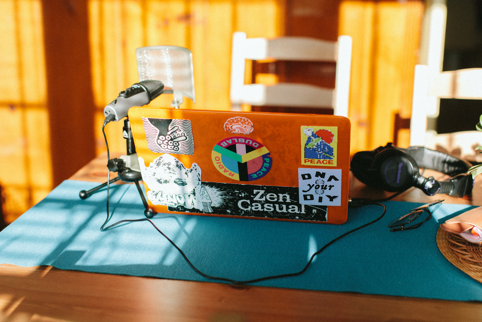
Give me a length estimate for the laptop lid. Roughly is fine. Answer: 12 inches
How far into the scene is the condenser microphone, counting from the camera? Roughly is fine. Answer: 29 inches
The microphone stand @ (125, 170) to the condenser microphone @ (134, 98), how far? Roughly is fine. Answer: 5 inches
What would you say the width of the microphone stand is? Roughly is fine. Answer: 4 inches
